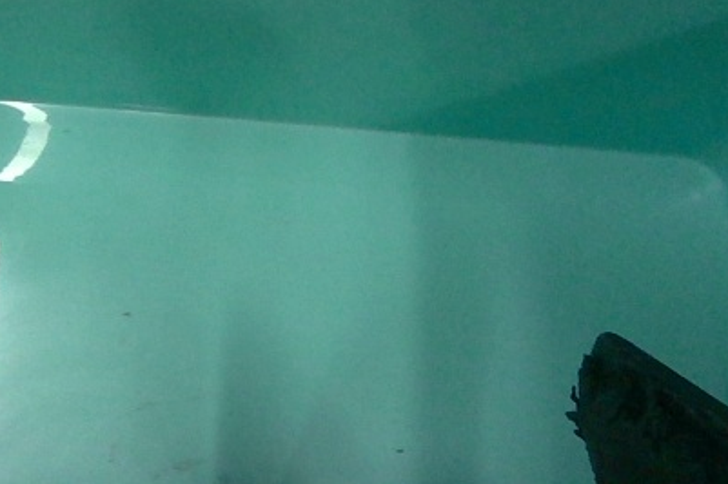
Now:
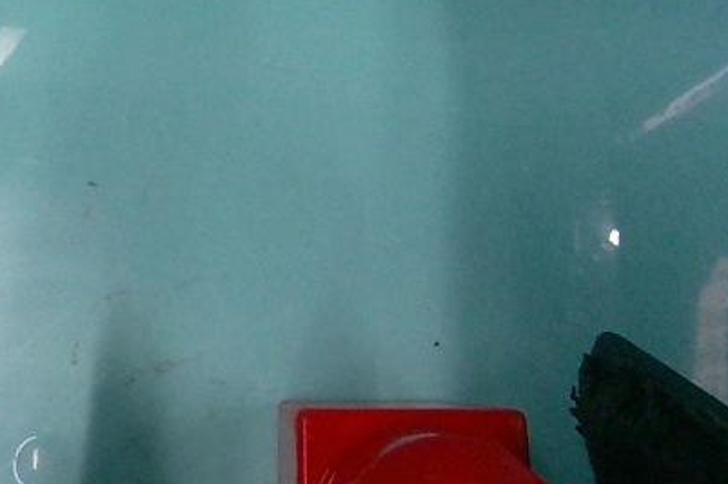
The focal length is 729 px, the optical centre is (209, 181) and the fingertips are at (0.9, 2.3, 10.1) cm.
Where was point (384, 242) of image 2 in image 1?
[361, 364]
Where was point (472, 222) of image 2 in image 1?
[433, 346]
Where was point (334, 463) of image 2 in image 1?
out of view
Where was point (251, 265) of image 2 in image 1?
[253, 383]
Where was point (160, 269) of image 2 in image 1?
[180, 385]
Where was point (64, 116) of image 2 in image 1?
[104, 256]
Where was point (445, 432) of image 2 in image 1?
out of view
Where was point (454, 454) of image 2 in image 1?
out of view
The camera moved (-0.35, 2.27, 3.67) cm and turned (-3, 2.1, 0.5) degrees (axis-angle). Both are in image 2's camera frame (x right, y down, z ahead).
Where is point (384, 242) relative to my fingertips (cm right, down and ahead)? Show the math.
Match in image 1: (361, 364)
Lens distortion: small
Corrected for the turn = (361, 364) rotated by (3, -2.1, -0.5) degrees = (333, 322)
Shift in y = 322 - 242 = 80 px
Pixels from centre = 322 - 181 = 141 px
Depth = (focal length · move down - pixels from centre · move ahead) / shift = (729 · 2.27 - 141 · 3.67) / 80 = (1654.83 - 517.47) / 80 = 1137.36 / 80 = 14.2 cm
Right of the camera = (x - centre x) · depth / focal length = (384 - 209) · 14.2 / 729 = 3.4 cm
Down from the camera = (y - centre y) · depth / focal length = (242 - 181) · 14.2 / 729 = 1.2 cm
From the fingertips = (right, down, depth) - fingertips = (3.4, 1.2, 14.2) - (0.9, 2.3, 10.1) = (2.5, -1.1, 4.1) cm
Is that point where the fingertips would close? no
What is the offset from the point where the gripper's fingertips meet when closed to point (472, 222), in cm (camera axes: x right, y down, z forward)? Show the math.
Match in image 1: (433, 346)
Lens distortion: small
Corrected for the turn = (433, 346) rotated by (3, -2.1, -0.5) degrees = (403, 303)
Shift in y = 303 - 222 = 81 px
Pixels from centre = 303 - 181 = 122 px
Depth = (focal length · move down - pixels from centre · move ahead) / shift = (729 · 2.27 - 122 · 3.67) / 81 = (1654.83 - 447.74) / 81 = 1207.09 / 81 = 14.9 cm
Right of the camera = (x - centre x) · depth / focal length = (472 - 209) · 14.9 / 729 = 5.4 cm
Down from the camera = (y - centre y) · depth / focal length = (222 - 181) · 14.9 / 729 = 0.8 cm
From the fingertips = (right, down, depth) - fingertips = (5.4, 0.8, 14.9) - (0.9, 2.3, 10.1) = (4.5, -1.5, 4.8) cm
Is that point where the fingertips would close? no
